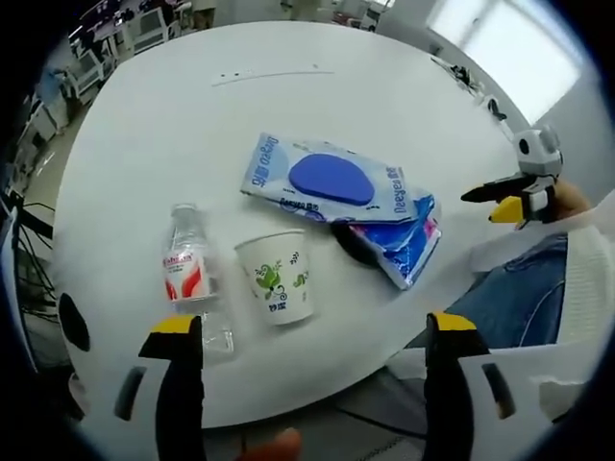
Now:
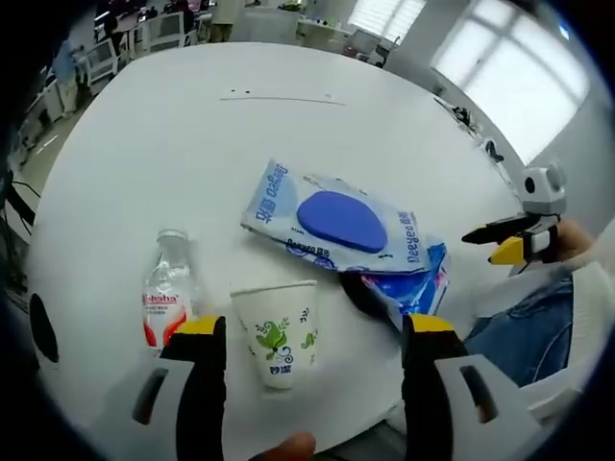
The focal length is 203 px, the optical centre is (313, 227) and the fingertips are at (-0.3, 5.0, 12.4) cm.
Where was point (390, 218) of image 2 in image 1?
[377, 173]
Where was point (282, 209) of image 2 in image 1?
[275, 174]
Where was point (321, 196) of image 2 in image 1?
[310, 159]
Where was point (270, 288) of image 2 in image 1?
[264, 237]
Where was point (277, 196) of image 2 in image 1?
[270, 164]
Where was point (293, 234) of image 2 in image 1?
[285, 194]
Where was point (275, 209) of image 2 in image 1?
[268, 175]
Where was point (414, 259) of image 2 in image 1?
[401, 210]
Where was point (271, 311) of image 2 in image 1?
[266, 256]
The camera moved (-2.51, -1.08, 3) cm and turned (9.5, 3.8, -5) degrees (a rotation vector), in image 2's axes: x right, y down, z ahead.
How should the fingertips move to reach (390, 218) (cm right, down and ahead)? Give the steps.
Match in image 1: (377, 173)
Lens distortion: small
Without the rotation = (377, 173) rotated by (-9.5, -3.8, 5) degrees = (364, 213)
Parallax in x = 364 - 390 = -26 px
Pixels from centre = 364 - 313 = 51 px
Depth = (focal length * move right - pixels from centre * move ahead) / parallax = (203 * (-2.51) - 51 * 3) / (-26) = (-509.53 - 153) / (-26) = -662.53 / (-26) = 25.5 cm
Right of the camera: about 10.2 cm
Down from the camera: about -1.2 cm
Offset = (right, down, depth) - fingertips = (10.2, -1.2, 25.5) - (-0.3, 5.0, 12.4) = (10.5, -6.2, 13.1) cm
Would the fingertips close on that exact spot? no
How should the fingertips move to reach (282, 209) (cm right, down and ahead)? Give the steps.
Match in image 1: (275, 174)
Lens distortion: small
Without the rotation = (275, 174) rotated by (-9.5, -3.8, 5) degrees = (265, 205)
Parallax in x = 265 - 282 = -17 px
Pixels from centre = 265 - 313 = -48 px
Depth = (focal length * move right - pixels from centre * move ahead) / parallax = (203 * (-2.51) - (-48) * 3) / (-17) = (-509.53 - (-144)) / (-17) = -365.53 / (-17) = 21.5 cm
Right of the camera = (x - centre x) * depth / focal length = (282 - 313) * 21.5 / 203 = -3.3 cm
Down from the camera = (y - centre y) * depth / focal length = (209 - 227) * 21.5 / 203 = -1.9 cm
Offset = (right, down, depth) - fingertips = (-3.3, -1.9, 21.5) - (-0.3, 5.0, 12.4) = (-3.0, -6.9, 9.1) cm
Would the fingertips close on that exact spot? no
